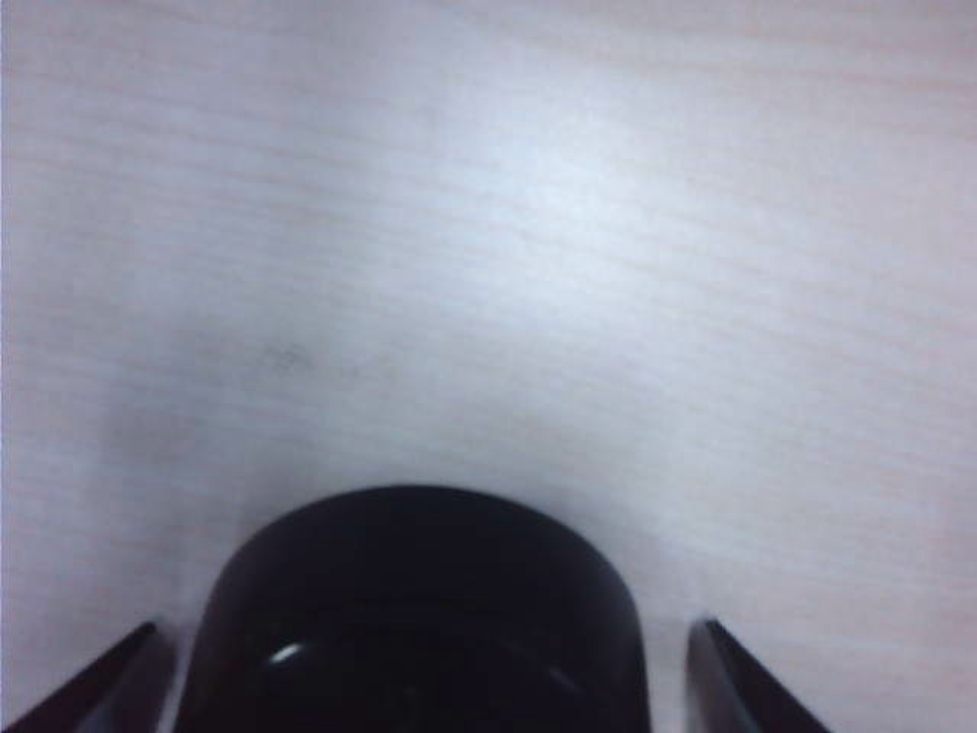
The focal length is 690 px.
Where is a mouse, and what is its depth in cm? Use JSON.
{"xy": [409, 613], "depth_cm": 7.3}
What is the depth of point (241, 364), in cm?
10.2
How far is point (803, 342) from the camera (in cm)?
10.0
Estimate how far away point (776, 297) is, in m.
0.100
